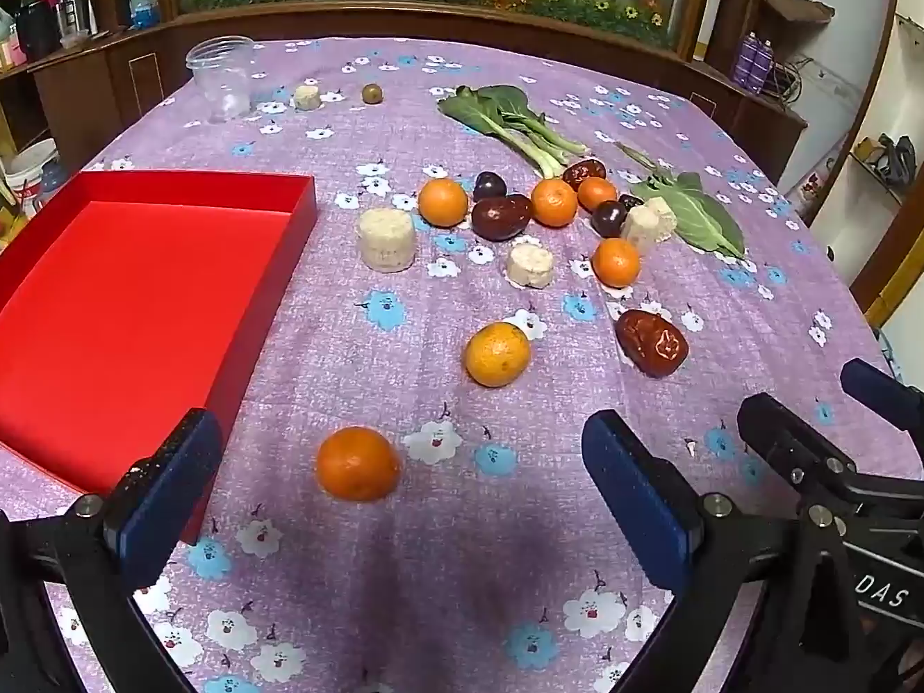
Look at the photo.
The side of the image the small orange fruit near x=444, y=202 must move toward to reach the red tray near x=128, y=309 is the left.
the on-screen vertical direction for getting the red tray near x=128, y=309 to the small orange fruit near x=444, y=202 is up
